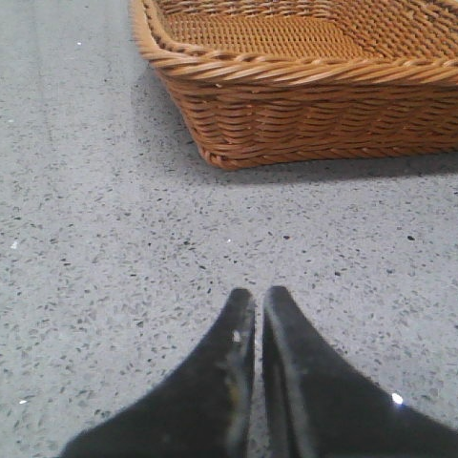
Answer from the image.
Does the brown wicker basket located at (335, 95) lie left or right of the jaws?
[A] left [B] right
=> B
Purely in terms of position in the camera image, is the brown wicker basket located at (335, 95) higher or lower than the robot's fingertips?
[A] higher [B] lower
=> A
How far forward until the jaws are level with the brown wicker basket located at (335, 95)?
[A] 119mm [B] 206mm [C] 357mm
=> A
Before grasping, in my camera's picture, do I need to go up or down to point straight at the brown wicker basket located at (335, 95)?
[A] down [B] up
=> B
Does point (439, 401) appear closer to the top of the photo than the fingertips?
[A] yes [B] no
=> B
